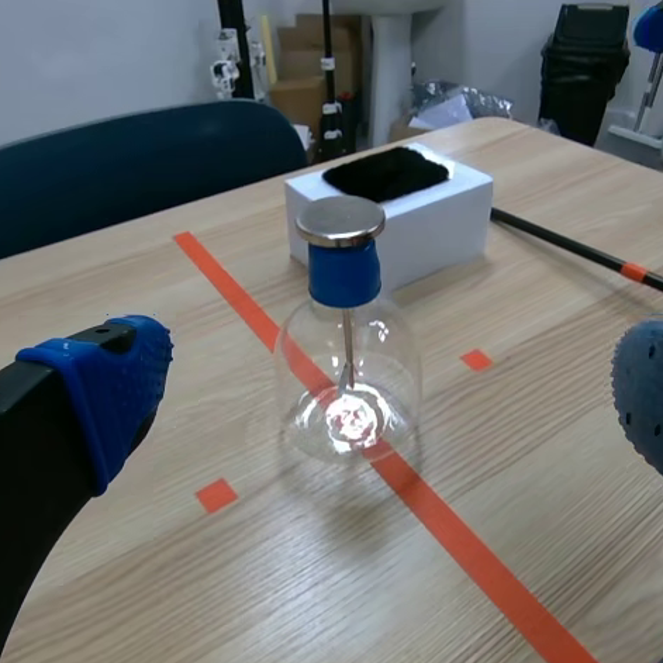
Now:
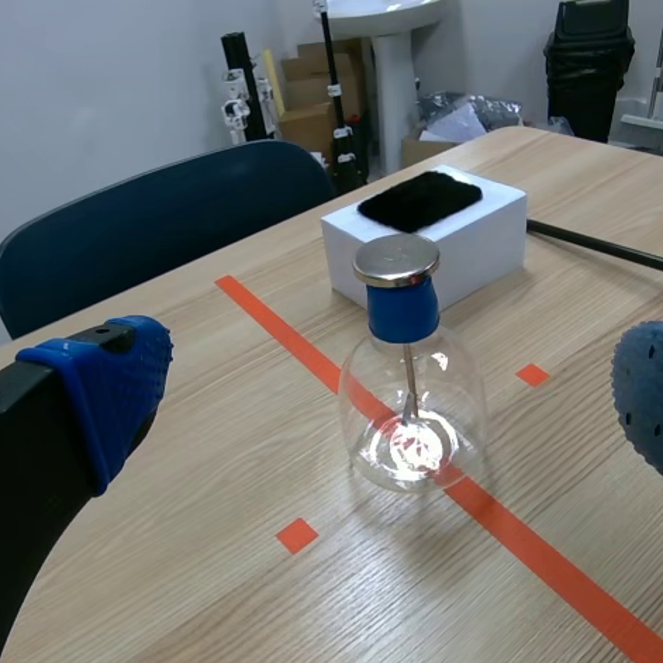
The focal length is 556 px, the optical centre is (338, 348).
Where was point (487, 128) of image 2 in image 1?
[474, 119]
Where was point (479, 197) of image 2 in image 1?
[445, 178]
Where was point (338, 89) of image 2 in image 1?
[332, 63]
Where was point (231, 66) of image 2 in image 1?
[224, 25]
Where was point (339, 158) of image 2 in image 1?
[326, 134]
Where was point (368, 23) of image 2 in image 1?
out of view
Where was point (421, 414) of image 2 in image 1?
[357, 386]
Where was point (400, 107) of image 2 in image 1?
[393, 90]
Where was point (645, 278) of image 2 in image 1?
[600, 277]
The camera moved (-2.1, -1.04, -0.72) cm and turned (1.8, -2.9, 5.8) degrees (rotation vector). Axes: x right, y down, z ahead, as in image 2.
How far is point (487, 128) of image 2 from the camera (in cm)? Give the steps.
Same point in image 1: (474, 119)
Lens distortion: small
Without the rotation = (474, 119) rotated by (-1.8, 2.9, -5.8) degrees = (479, 122)
Disparity in x = 479 − 487 = -8 px, too small to triangulate
Estimated depth ≈ 216.0 cm
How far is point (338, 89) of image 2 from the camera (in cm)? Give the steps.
Same point in image 1: (332, 63)
Lens distortion: small
Without the rotation = (332, 63) rotated by (-1.8, 2.9, -5.8) degrees = (333, 85)
Disparity in x = 333 − 338 = -5 px, too small to triangulate
Estimated depth ≈ 182.2 cm
